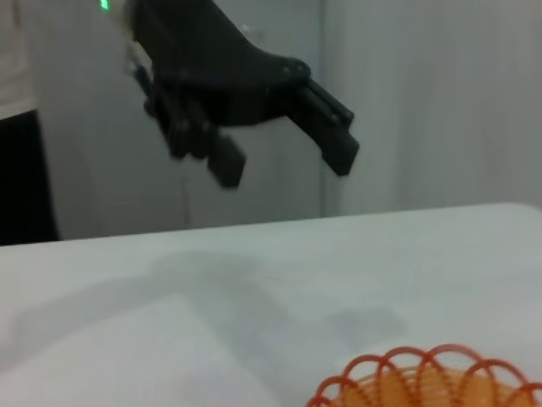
### depth of the spot at (264, 379)
0.56 metres or so.

### From where this photo was taken, how far away is the spot at (98, 159)?
About 1.84 metres.

### How far does the spot at (407, 102) lie from the point of view of this shot?
It's 1.34 metres away.

### The spot at (31, 258) vs the spot at (337, 66), which is nearer the lens?
The spot at (31, 258) is in front.

### The spot at (337, 66) to the spot at (407, 102), how far?
About 0.39 metres.

